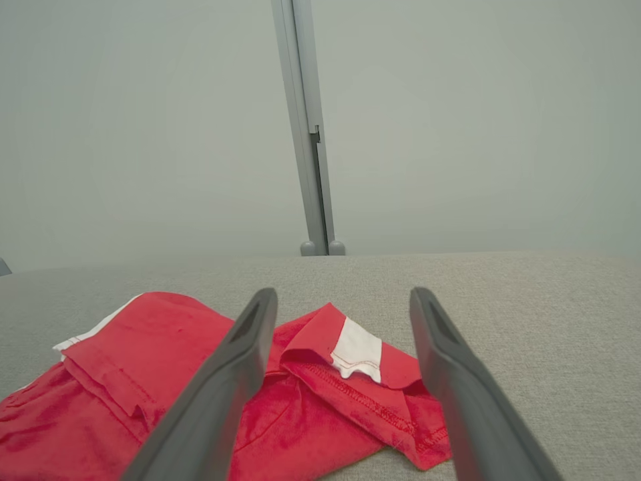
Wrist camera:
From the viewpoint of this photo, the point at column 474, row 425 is 61 millimeters away.
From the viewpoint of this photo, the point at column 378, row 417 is 199 millimeters away.
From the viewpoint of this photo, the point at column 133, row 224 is 886 millimeters away.
